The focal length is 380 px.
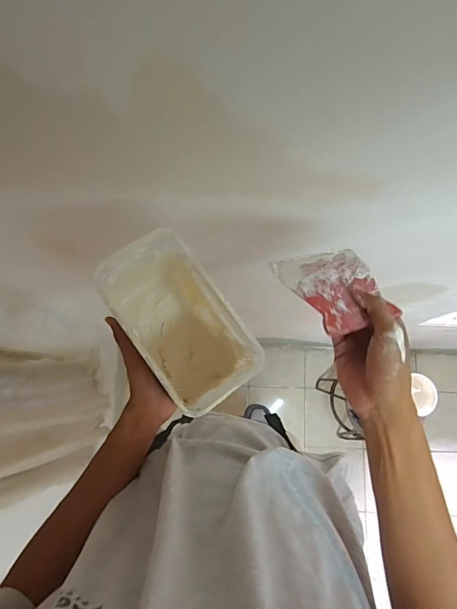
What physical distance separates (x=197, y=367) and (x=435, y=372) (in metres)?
1.934

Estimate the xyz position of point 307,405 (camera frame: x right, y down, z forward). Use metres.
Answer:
(0.414, 0.532, 1.975)

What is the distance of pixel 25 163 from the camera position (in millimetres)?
810

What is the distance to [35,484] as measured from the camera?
94.7 cm

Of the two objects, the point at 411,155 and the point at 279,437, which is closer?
the point at 279,437

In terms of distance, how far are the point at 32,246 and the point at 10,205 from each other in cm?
13.1

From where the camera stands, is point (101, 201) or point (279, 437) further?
point (101, 201)

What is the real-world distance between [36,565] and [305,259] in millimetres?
432

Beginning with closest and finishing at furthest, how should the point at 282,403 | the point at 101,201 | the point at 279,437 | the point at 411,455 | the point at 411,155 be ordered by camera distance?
the point at 411,455
the point at 279,437
the point at 411,155
the point at 101,201
the point at 282,403

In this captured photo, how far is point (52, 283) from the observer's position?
1107mm

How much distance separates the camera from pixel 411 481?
35.0 cm

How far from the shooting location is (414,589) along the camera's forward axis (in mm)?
345

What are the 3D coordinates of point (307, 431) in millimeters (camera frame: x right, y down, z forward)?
(409, 661, 1954)

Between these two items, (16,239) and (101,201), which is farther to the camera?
(101,201)

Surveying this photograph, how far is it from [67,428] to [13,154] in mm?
703

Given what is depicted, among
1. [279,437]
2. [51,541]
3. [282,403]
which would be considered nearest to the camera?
[51,541]

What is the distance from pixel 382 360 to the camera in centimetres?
35.9

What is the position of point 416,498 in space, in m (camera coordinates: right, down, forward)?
(0.174, 0.180, 0.349)

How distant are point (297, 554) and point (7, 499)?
85.1 centimetres

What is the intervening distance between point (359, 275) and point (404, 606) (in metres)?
0.326

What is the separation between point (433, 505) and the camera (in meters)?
0.350

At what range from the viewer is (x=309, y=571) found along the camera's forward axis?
0.302 meters

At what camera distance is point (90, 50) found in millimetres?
810
